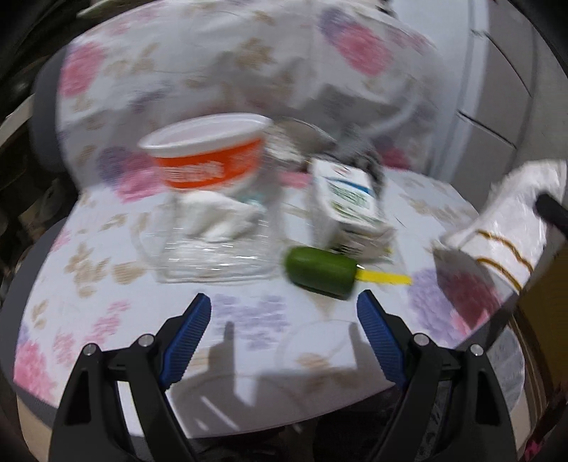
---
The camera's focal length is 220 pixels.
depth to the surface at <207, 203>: 18.3 centimeters
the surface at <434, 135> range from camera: 36.3 centimeters
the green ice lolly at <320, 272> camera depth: 16.1 centimeters
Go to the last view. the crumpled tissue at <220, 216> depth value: 19.2 centimeters
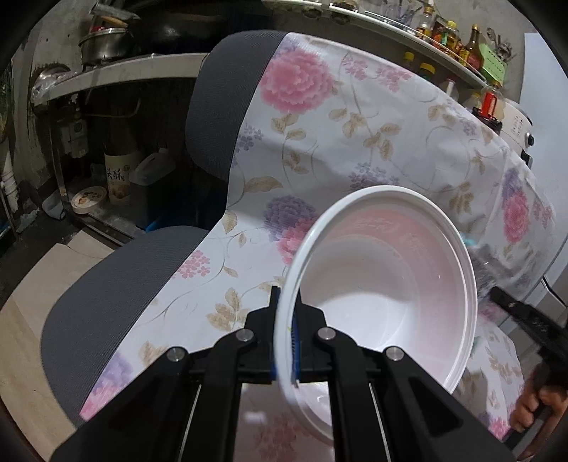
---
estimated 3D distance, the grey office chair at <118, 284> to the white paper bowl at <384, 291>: 28.3 centimeters
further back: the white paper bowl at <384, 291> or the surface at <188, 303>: the surface at <188, 303>
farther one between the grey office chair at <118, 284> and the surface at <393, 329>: the grey office chair at <118, 284>
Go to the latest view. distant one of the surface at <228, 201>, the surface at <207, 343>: the surface at <228, 201>
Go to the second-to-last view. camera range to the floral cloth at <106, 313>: 14.6 centimeters
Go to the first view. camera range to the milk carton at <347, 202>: 19.9 centimeters
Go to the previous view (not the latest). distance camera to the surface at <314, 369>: 13.1 centimeters
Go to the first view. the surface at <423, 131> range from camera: 35.8 centimeters
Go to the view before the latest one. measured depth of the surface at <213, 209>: 18.6 centimeters
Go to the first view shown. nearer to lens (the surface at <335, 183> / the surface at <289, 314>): the surface at <289, 314>
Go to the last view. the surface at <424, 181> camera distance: 25.8 centimeters
